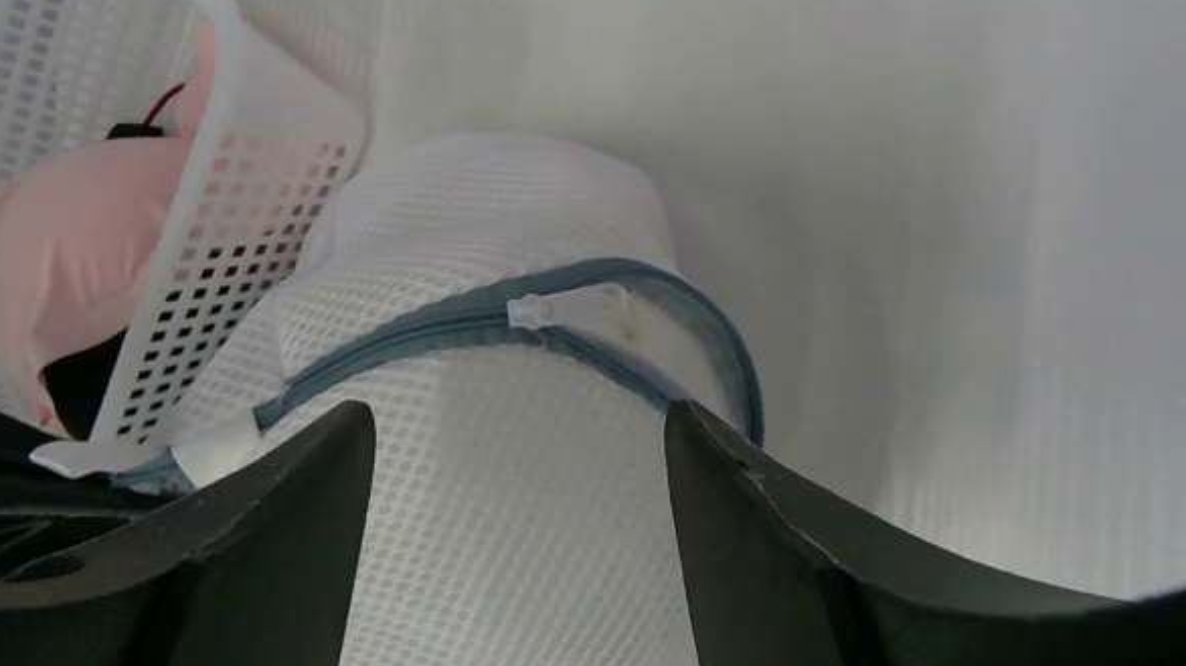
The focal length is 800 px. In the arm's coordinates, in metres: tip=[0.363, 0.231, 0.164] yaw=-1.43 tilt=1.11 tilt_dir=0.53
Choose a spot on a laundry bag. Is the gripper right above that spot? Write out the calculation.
Laundry bag: at (490, 292)
Spot straight below the gripper: (651, 411)
Error right in the picture ≈ -0.028 m
Error up in the picture ≈ 0.027 m
Picture right, in the arm's axes = (cos(yaw), sin(yaw)) = (cos(-1.43), sin(-1.43)) = (0.140, -0.990)
Picture up, in the arm's axes = (-sin(yaw), cos(yaw)) = (0.990, 0.140)
Move = error right × picture right + error up × picture up = -0.028 × (0.140, -0.990) + 0.027 × (0.990, 0.140) = (0.023, 0.032) m
Target = tip + move = (0.363, 0.231) + (0.023, 0.032) = (0.386, 0.263) m
Distance to move = √(0.023² + 0.032²) = 0.039 m
Lined up (within 0.02 m)? 0.039 ≥ 0.02, so no
